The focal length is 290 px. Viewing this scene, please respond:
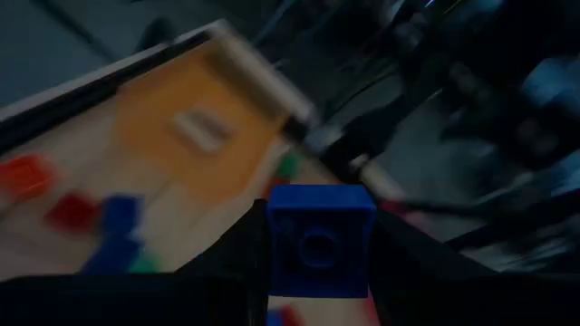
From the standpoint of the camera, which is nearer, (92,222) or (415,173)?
(92,222)

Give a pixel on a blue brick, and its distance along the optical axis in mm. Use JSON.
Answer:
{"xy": [316, 237], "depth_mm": 90}

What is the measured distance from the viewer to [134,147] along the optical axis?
0.372 meters

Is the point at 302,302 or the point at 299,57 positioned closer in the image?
the point at 302,302

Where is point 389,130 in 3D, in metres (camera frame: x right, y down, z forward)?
(0.190, -0.068, 0.572)

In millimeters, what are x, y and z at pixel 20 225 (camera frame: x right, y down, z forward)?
(-230, 51, 246)

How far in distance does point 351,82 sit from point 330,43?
435 millimetres

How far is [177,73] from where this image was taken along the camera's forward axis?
1.557ft

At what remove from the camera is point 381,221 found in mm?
87

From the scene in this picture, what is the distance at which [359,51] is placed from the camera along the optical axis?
2.854 metres

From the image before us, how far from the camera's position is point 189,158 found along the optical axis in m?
0.421

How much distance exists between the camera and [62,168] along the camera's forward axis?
0.996 ft

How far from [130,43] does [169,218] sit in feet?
5.505

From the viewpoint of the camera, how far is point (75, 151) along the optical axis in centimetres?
32.1

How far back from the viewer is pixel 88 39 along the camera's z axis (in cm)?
147.1

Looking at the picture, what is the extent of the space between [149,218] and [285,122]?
0.357 meters

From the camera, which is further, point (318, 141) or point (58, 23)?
point (58, 23)

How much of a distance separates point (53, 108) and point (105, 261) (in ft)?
0.600
